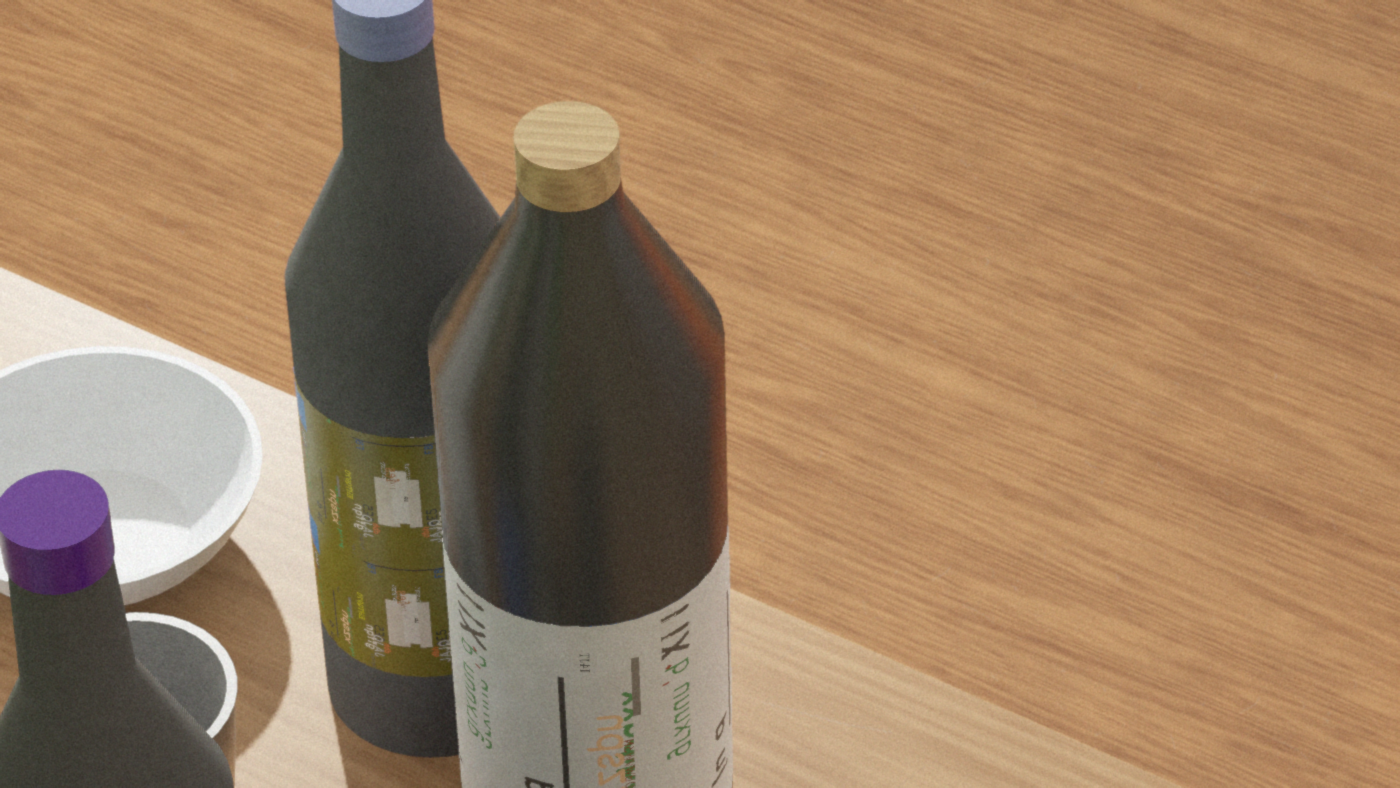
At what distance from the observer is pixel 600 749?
1.416 m

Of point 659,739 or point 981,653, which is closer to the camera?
point 659,739

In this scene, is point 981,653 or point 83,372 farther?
point 981,653

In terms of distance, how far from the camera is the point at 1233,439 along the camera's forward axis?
2848 mm

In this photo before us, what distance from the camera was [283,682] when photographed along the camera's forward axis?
5.171 ft

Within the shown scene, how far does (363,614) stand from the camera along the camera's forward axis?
1509 mm

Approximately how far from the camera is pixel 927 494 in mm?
2817

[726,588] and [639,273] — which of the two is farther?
[726,588]

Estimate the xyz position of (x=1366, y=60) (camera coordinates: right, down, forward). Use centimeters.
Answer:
(45.2, -22.6, 311.4)

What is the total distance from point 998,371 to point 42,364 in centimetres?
132.5

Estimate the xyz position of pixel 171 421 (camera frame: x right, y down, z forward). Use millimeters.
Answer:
(-189, 10, 1644)

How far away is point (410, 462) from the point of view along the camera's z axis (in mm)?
1454

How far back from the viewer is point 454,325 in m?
1.341

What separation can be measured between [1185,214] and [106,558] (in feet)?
6.088

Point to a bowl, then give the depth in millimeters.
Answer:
(139, 450), 1647 millimeters

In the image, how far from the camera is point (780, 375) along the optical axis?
2897mm

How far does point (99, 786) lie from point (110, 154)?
1847 mm

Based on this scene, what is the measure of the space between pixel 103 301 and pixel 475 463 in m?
1.644
